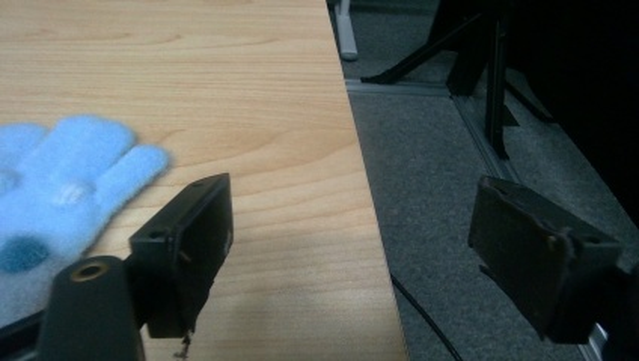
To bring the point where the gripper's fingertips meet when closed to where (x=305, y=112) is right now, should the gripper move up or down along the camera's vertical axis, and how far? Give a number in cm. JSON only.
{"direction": "up", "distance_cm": 4.4}

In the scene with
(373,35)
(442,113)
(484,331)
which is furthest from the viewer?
(373,35)

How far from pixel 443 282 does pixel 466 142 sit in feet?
1.80

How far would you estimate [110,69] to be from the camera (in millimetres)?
192

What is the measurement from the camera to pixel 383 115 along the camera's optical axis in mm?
1170

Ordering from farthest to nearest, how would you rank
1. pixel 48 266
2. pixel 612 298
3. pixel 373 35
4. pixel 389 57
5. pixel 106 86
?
pixel 373 35, pixel 389 57, pixel 106 86, pixel 48 266, pixel 612 298

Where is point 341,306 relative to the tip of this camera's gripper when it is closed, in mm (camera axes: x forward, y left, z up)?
(3, 1, -38)

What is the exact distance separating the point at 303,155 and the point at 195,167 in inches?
1.99

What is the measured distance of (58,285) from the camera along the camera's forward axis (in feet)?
0.19

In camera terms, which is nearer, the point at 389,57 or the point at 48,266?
the point at 48,266

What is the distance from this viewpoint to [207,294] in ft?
0.26

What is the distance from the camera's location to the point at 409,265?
2.631 feet

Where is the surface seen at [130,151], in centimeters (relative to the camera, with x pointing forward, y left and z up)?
(14.3, 8.3, 1.3)

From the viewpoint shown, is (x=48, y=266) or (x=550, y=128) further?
(x=550, y=128)

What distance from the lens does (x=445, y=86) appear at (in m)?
1.32

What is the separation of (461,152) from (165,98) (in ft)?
3.50

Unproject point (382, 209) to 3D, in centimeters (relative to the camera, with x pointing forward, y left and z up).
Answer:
(90.4, -17.4, -8.2)

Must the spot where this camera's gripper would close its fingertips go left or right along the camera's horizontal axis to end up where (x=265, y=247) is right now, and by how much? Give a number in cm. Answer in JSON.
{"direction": "left", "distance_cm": 2.9}

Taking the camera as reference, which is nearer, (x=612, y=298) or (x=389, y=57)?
(x=612, y=298)

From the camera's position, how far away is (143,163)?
13.9 cm

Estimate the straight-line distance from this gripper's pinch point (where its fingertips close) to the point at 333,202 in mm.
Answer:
32

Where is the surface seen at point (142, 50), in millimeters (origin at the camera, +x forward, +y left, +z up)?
(208, 113, 83)

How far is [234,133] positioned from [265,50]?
83 millimetres

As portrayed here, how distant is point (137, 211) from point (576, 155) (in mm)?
1395

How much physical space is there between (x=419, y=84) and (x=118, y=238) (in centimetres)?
133.7

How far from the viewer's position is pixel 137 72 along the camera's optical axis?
0.19 meters

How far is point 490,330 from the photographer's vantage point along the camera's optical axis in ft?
2.36
